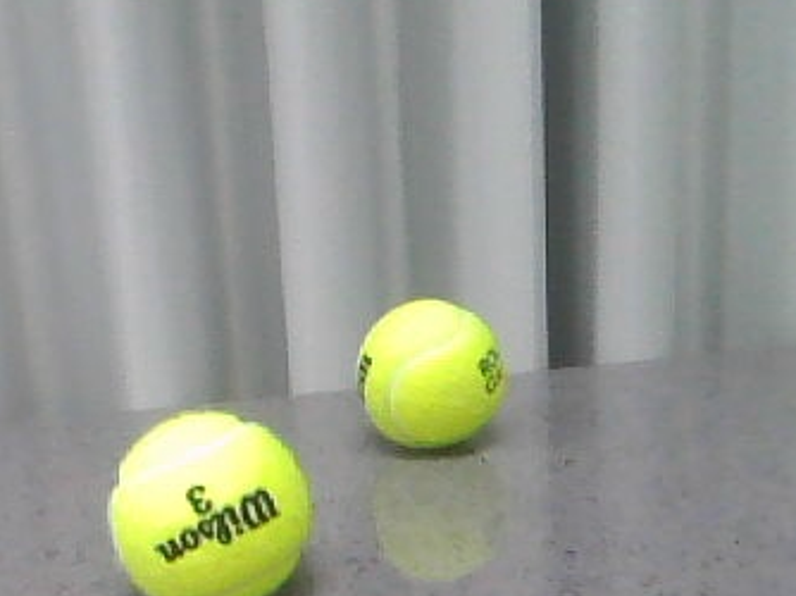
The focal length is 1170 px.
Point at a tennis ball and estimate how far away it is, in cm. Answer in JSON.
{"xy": [210, 508], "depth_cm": 37.0}
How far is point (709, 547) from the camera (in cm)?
41.5
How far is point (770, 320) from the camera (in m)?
0.68
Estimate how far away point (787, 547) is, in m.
0.41
